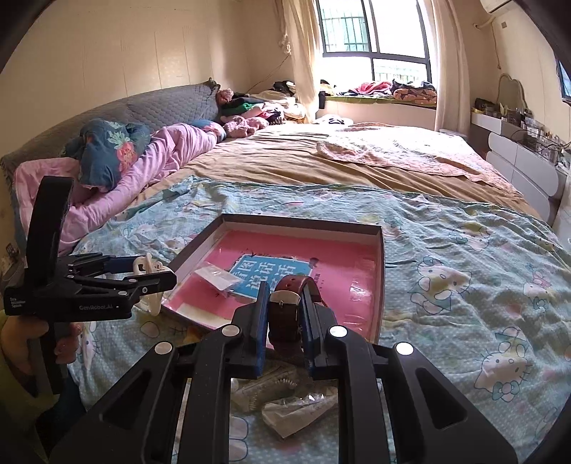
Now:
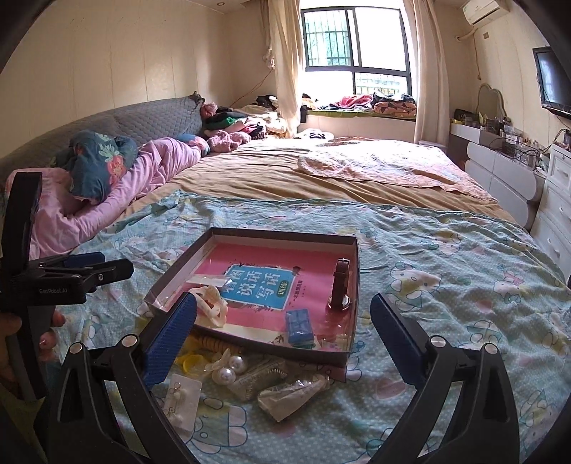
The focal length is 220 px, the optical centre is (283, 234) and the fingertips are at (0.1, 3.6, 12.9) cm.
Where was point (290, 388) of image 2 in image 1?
[299, 403]
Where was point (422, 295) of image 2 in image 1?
[451, 295]
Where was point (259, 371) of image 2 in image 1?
[265, 381]
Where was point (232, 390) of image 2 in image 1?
[234, 400]
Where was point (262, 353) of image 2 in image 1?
[271, 359]
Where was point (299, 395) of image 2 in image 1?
[309, 411]
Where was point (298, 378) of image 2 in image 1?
[309, 391]
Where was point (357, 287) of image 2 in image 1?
[382, 284]
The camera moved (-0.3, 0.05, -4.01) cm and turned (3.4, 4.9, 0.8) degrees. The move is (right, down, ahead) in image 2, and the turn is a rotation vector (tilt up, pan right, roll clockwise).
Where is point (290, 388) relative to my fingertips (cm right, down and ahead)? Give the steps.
Match in image 1: (299, 403)
Lens distortion: too large to triangulate
Estimated depth ≈ 18.2 cm
Right of the camera ≈ 0.7 cm
Down from the camera ≈ 15.5 cm
Offset = (right, down, depth) − fingertips = (0.7, 15.5, 18.2) − (0.1, 3.6, 12.9) = (0.6, 11.9, 5.3) cm
Would closing now pinch that exact spot? no
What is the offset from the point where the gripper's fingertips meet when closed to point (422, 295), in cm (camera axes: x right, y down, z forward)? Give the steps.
Match in image 1: (451, 295)
Lens distortion: too large to triangulate
Estimated depth ≈ 27.3 cm
Right of the camera ≈ 21.0 cm
Down from the camera ≈ 9.1 cm
Offset = (right, down, depth) − fingertips = (21.0, 9.1, 27.3) − (0.1, 3.6, 12.9) = (20.9, 5.5, 14.4) cm
Would closing now pinch that exact spot? no
